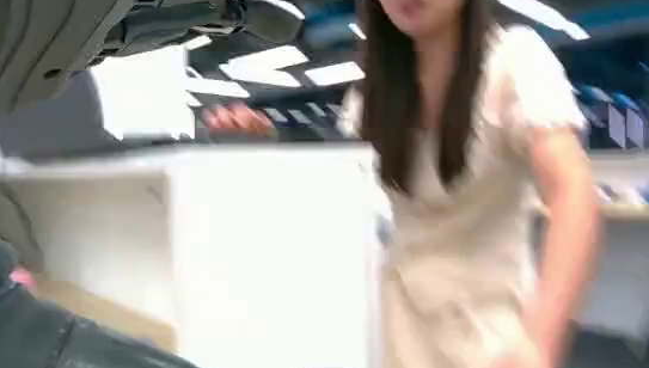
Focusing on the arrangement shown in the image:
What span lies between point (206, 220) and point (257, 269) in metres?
0.056

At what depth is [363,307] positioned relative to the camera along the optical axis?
17.81 inches

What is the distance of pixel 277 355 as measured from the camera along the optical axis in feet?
1.318

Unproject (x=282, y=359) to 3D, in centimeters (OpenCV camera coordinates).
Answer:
(-3.2, 13.5, 40.5)

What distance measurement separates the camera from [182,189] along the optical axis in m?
0.356

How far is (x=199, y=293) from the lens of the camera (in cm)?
36.4

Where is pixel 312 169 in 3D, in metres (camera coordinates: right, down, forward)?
(-0.009, -0.012, 0.419)

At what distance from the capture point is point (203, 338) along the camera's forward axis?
36.7 centimetres

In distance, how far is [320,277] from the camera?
16.73 inches

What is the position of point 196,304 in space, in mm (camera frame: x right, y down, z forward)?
(-87, 82, 363)

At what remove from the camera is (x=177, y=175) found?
0.355 meters

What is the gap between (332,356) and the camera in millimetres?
433

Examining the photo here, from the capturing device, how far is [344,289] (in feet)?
1.441
